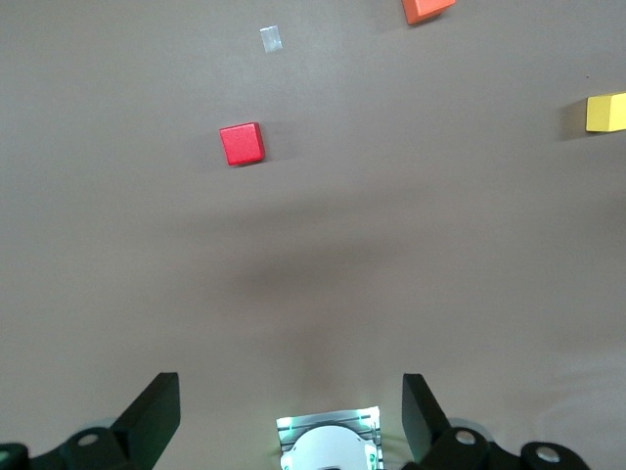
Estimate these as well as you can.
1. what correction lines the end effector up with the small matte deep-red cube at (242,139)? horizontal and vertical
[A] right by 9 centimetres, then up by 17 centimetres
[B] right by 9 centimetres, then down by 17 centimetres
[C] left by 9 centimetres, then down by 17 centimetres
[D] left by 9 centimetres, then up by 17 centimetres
D
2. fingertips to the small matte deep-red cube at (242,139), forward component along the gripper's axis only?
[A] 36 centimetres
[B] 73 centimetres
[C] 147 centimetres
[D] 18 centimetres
A
